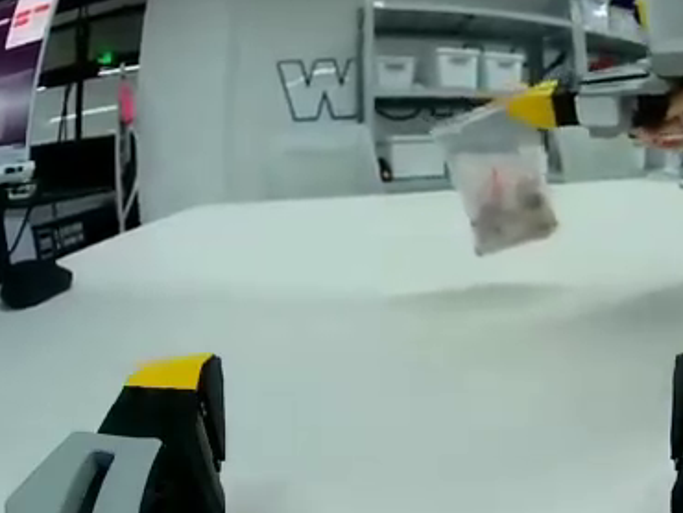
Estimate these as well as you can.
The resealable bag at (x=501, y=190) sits 28.3 centimeters from the camera.
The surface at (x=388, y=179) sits 254.2 centimeters from the camera.
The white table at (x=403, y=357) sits 22.3 centimeters from the camera.
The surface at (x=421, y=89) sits 218.9 centimeters from the camera.
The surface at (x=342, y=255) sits 47.7 centimeters from the camera.
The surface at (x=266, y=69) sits 268.0 centimeters from the camera.
